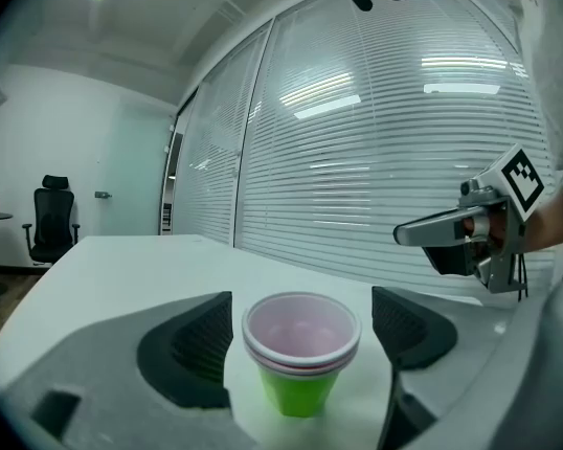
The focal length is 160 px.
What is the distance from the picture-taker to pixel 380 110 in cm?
34.0

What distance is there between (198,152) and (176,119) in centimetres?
177.7

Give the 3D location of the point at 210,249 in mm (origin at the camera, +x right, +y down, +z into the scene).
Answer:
(-299, 105, 649)

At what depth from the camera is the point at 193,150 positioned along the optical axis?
1128 mm

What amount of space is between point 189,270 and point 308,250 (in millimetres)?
353

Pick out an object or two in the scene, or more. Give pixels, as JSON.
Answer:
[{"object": "office chair", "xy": [51, 222]}, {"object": "green cup", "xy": [297, 396]}]

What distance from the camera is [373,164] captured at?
0.367m

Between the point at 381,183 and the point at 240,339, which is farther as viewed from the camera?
the point at 381,183

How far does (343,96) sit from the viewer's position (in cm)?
40.6

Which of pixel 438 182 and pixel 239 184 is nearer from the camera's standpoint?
pixel 438 182

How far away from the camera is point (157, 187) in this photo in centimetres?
197.7

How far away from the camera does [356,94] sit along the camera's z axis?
38.0cm

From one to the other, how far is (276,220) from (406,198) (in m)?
0.415

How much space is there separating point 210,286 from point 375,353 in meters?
0.341

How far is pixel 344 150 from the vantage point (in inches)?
16.38

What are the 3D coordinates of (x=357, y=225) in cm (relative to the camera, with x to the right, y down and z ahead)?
(20.4, 0.3, 39.6)

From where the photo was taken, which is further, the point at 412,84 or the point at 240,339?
the point at 412,84

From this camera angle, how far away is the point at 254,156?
64.8 centimetres
